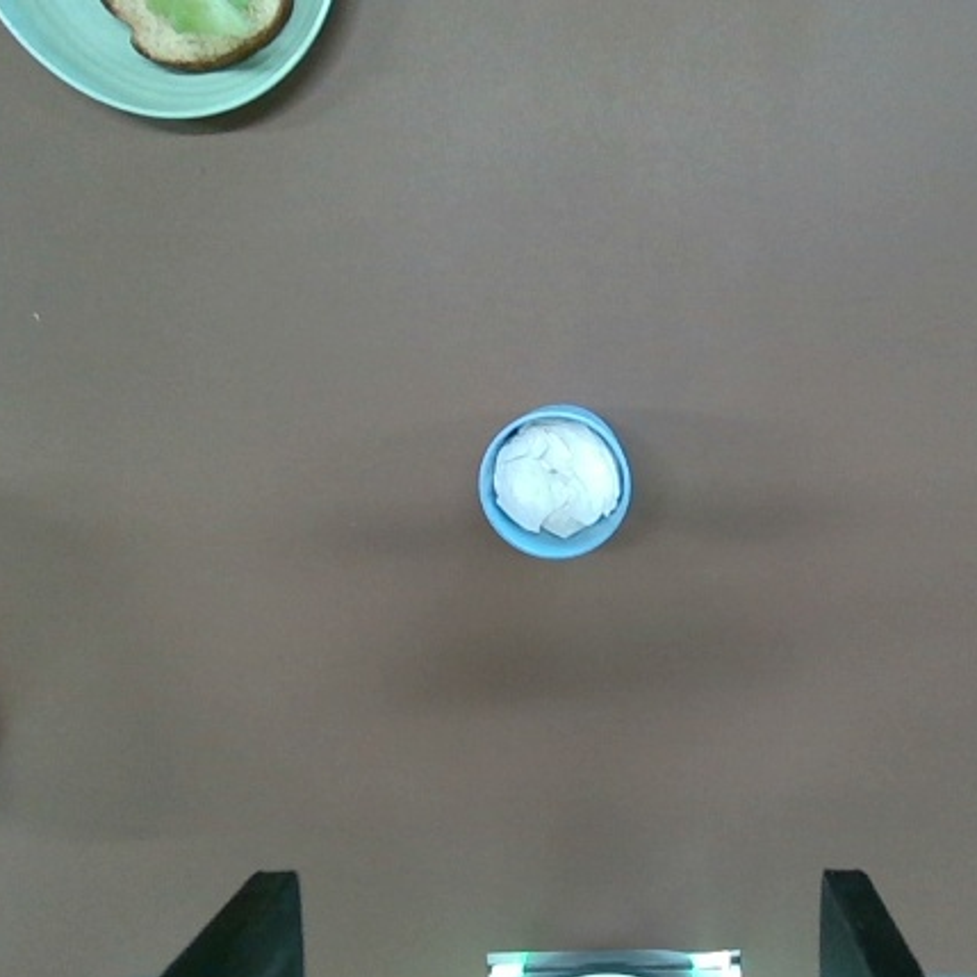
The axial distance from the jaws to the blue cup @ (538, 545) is 0.322 m.
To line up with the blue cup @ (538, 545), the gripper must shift left.
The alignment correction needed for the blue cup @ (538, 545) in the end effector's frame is 0.034 m left and 0.040 m up.
